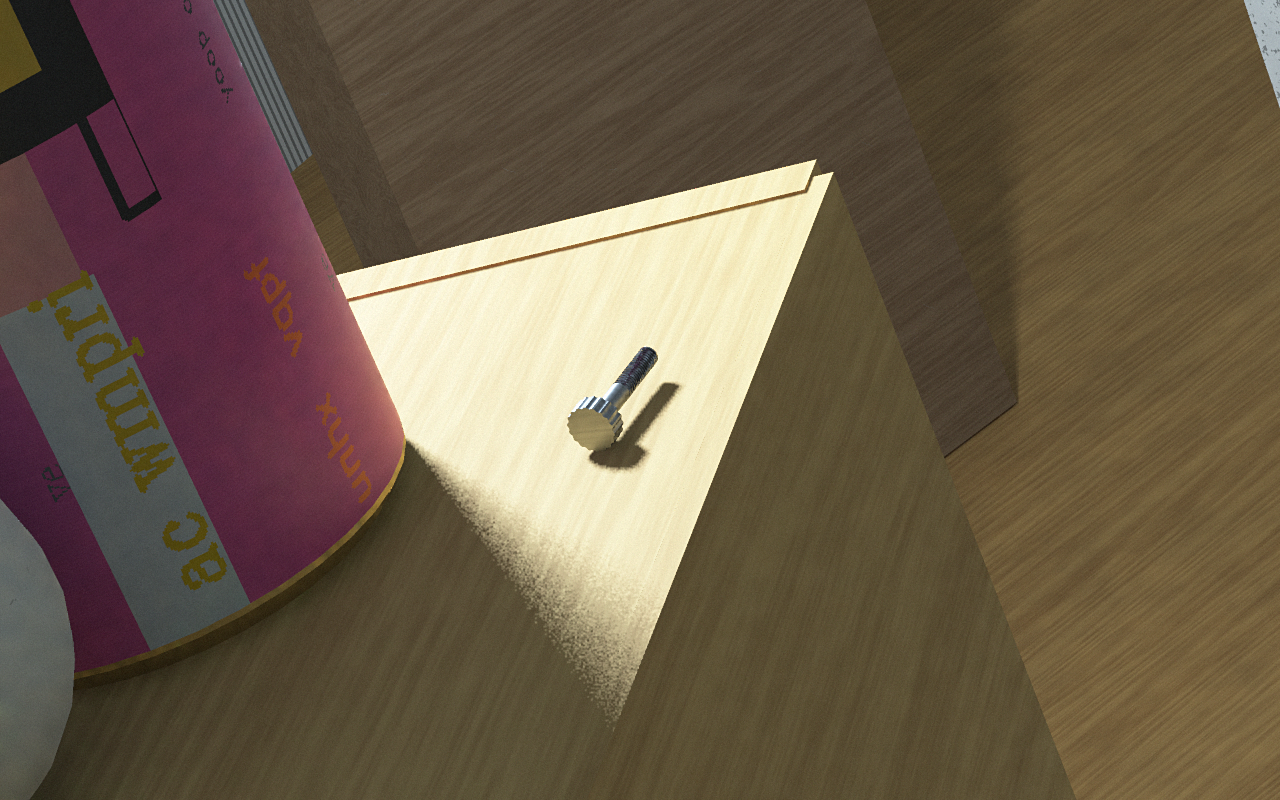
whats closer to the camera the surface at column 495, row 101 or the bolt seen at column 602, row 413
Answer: Of the surface at column 495, row 101 and the bolt seen at column 602, row 413, nearest the camera position is the bolt seen at column 602, row 413.
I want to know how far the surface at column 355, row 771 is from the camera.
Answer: The distance between the lens and the surface at column 355, row 771 is 53.0 centimeters.
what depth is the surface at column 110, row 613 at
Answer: Measured from the camera, the surface at column 110, row 613 is 56.6 centimeters away.
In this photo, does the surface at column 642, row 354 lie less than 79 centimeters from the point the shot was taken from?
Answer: Yep
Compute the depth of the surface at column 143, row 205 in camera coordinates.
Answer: Seen from the camera, the surface at column 143, row 205 lies at a depth of 55.0 centimeters.
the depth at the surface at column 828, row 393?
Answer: The distance between the camera and the surface at column 828, row 393 comes out to 61.4 centimeters.
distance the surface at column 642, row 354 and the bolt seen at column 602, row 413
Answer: The real-world distance between the surface at column 642, row 354 and the bolt seen at column 602, row 413 is approximately 1.7 centimeters.
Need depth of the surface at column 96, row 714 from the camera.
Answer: The surface at column 96, row 714 is at a depth of 56.9 centimeters.
